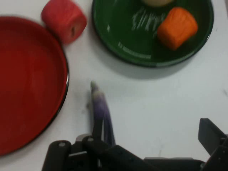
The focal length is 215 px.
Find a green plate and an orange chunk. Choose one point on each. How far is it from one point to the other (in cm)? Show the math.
Green plate: at (142, 39), depth ≈ 42.2 cm
Orange chunk: at (177, 26), depth ≈ 36.5 cm
Gap across the image ≈ 5.2 cm
Depth gap = 42.2 - 36.5 = 5.7 cm
Distance = √(gap across the image² + depth gap²) = √(5.2² + 5.7²) = 7.7 cm
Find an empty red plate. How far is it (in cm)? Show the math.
Pixel: (28, 82)
Edge pixels: (34, 22), (34, 139)
Size in the image = 139 - 22 = 117 px
True size ≈ 20.7 cm
Distance from the camera = focal length × true size / size in the image = 215 × 20.7 / 117 = 38.0 cm
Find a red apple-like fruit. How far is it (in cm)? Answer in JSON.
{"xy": [64, 19], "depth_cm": 36.9}
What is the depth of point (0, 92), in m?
0.390
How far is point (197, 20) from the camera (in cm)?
42.3
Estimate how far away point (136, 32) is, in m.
0.427
